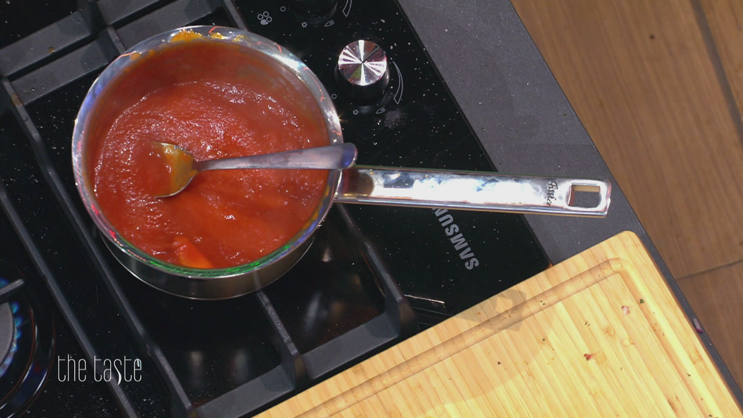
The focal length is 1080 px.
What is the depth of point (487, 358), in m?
0.76
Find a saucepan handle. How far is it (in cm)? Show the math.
Position in the image: (472, 192)
Edges: (340, 183), (610, 199)
Apparent span = √((610 − 340)² + (199 − 183)²) = 270 px
Actual span ≈ 17.1 cm
Depth = focal length × actual span / apparent span = 1080 × 17.1 / 270 = 68.4 cm
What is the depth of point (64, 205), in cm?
73.6
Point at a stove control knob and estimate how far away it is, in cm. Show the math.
Position in the image: (363, 70)
Edges: (359, 39), (367, 99)
Apparent span = √((367 − 359)² + (99 − 39)²) = 61 px
Actual span ≈ 4.3 cm
Depth = focal length × actual span / apparent span = 1080 × 4.3 / 61 = 76.1 cm
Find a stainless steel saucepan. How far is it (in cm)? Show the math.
Position in the image: (335, 186)
Edges: (72, 160), (607, 200)
Apparent span = √((607 − 72)² + (200 − 160)²) = 536 px
Actual span ≈ 34.5 cm
Depth = focal length × actual span / apparent span = 1080 × 34.5 / 536 = 69.5 cm
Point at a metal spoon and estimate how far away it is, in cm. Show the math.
Position in the image: (275, 160)
Edges: (166, 166), (355, 155)
Apparent span = √((355 − 166)² + (166 − 155)²) = 189 px
Actual span ≈ 11.9 cm
Depth = focal length × actual span / apparent span = 1080 × 11.9 / 189 = 68.0 cm
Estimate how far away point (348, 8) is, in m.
0.81
